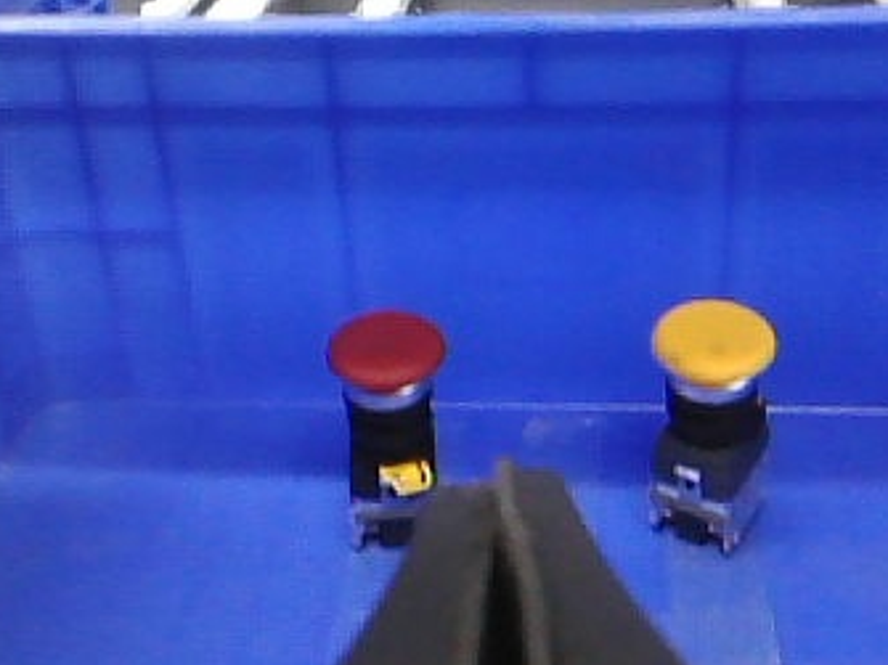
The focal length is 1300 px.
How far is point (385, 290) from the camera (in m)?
0.489
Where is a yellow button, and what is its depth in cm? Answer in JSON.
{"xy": [711, 343], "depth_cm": 41.1}
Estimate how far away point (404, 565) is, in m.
0.096
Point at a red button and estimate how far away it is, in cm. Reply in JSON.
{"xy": [383, 353], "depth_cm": 42.1}
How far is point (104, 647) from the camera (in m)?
0.413
